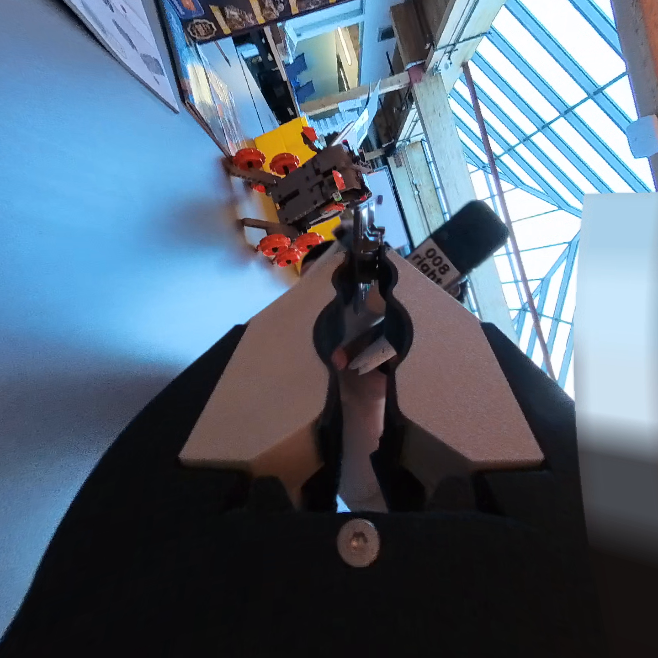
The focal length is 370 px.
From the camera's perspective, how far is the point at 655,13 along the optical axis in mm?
1757

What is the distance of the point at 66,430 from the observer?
5.25 inches

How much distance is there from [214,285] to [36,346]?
6.22 inches

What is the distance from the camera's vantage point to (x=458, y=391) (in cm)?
7.6

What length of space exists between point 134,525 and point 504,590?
54 millimetres

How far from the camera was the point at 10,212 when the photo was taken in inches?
5.20

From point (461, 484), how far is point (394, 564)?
1.7 cm

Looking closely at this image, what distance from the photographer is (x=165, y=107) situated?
288 mm

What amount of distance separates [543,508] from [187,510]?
5.6 centimetres

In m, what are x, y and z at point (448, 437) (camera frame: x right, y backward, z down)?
(0.022, -0.068, 0.019)

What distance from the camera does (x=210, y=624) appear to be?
50 mm

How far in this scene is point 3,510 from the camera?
110 millimetres

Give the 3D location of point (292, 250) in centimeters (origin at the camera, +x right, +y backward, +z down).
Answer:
(-4.4, -47.9, -10.7)

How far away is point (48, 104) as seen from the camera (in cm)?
16.3

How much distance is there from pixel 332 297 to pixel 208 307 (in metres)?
0.18

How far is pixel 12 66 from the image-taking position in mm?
149

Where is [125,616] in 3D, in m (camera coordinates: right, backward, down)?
(-0.023, -0.051, 0.033)
